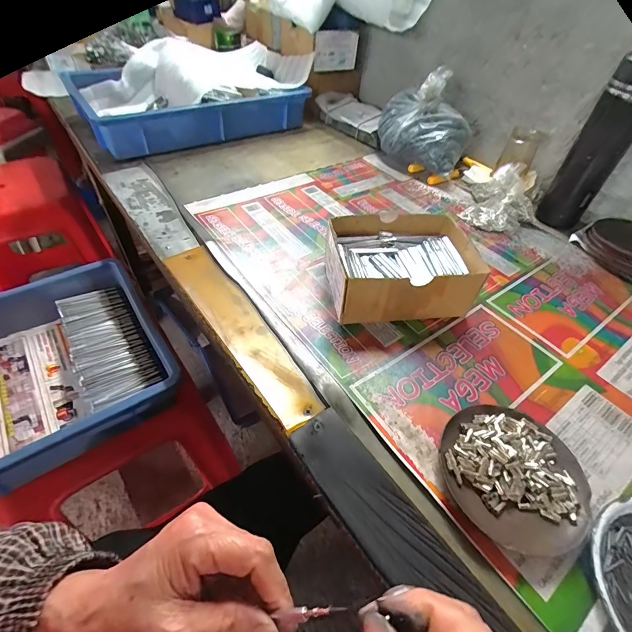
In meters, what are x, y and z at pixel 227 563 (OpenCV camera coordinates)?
(-0.047, 0.133, 0.190)

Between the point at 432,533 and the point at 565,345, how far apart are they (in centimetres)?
27.7

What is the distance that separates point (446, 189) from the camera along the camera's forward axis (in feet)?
2.110

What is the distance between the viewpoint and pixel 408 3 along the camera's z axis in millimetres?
624

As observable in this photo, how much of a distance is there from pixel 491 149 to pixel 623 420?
0.545 metres

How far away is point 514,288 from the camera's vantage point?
0.471m

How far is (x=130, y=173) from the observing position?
24.02 inches

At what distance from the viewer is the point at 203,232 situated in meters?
0.497

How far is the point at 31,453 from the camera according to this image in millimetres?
378

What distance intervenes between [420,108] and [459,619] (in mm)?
712

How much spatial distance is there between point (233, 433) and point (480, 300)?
76.0 cm

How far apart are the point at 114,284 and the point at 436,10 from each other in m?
0.753

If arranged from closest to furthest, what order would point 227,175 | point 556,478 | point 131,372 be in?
point 556,478, point 131,372, point 227,175

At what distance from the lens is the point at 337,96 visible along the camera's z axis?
81.2cm

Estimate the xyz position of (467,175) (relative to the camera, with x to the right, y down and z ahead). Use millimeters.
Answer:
(282, -263, 659)

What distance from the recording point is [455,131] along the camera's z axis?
0.622 meters

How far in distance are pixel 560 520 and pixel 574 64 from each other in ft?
2.085

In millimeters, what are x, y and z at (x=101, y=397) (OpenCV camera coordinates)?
(-278, 106, 457)

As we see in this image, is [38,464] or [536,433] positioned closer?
[536,433]

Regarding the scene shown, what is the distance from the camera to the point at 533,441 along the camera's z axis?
303mm

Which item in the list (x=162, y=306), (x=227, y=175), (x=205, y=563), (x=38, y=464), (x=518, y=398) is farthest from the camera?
(x=162, y=306)

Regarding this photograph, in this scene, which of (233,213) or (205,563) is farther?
(233,213)

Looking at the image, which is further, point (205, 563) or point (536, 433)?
point (536, 433)
